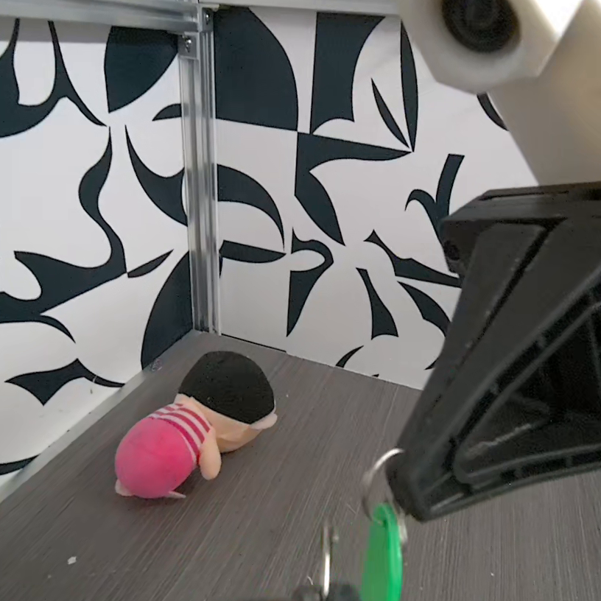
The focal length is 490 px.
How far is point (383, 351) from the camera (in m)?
0.782
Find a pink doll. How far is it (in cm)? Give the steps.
Location: (222, 412)
Edges: (165, 406), (220, 462)
Apparent size = √((220 − 165)² + (462 − 406)²) = 78 px
Actual size ≈ 8.0 cm
Depth = focal length × actual size / apparent size = 490 × 8.0 / 78 = 50.3 cm
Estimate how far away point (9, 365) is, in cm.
51.9
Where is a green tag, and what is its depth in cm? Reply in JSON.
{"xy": [384, 537], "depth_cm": 12.0}
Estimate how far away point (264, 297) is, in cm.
81.6
